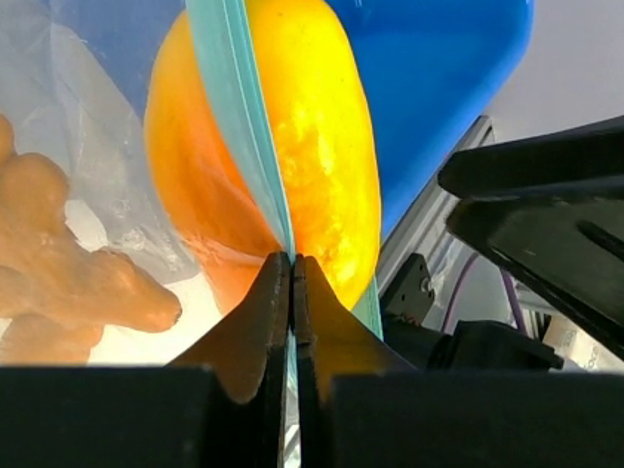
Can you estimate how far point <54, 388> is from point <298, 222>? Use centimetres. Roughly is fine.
12 cm.
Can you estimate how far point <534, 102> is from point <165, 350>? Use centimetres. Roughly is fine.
49 cm.
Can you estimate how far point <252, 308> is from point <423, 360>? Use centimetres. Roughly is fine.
41 cm.
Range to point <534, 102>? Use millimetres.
631 mm.
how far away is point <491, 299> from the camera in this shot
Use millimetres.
754 mm.
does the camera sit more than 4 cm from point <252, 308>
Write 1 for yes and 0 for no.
1
